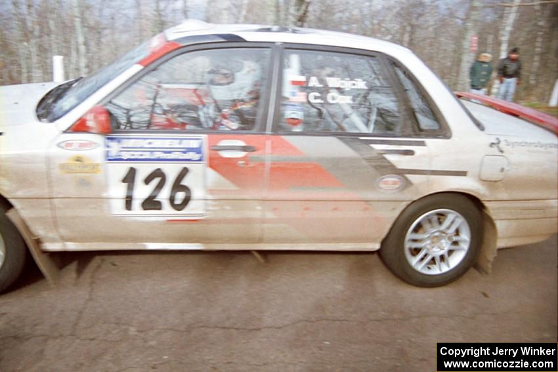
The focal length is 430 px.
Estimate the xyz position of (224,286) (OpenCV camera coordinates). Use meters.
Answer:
(-0.42, 0.76, 3.24)

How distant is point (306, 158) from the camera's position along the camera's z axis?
293cm

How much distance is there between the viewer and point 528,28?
13.7 m

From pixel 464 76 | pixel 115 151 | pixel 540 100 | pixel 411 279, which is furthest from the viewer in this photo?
pixel 540 100

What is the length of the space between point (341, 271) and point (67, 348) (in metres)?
2.05

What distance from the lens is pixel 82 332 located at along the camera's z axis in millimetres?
2701

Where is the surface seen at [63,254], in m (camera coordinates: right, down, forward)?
(-1.76, 0.56, 3.48)

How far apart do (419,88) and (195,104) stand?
5.24 feet

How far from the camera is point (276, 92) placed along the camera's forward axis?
9.62ft

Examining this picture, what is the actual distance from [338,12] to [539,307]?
1109 centimetres

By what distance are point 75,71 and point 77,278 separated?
955cm

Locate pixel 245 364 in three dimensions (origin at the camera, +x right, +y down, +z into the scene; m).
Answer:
(-0.20, 1.06, 2.53)

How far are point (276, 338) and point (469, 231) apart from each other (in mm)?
1718

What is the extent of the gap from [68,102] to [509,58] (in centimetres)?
1017

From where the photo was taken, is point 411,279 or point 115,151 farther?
point 411,279

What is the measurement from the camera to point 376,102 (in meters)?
3.04

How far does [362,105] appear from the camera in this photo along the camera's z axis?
304 cm

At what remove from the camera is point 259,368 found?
98.8 inches

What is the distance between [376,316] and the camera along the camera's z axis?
9.96 feet

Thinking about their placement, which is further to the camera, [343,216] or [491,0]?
[491,0]

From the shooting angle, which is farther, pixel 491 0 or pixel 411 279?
pixel 491 0

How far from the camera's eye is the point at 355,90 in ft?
9.91

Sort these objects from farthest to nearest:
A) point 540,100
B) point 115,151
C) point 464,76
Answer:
point 540,100
point 464,76
point 115,151
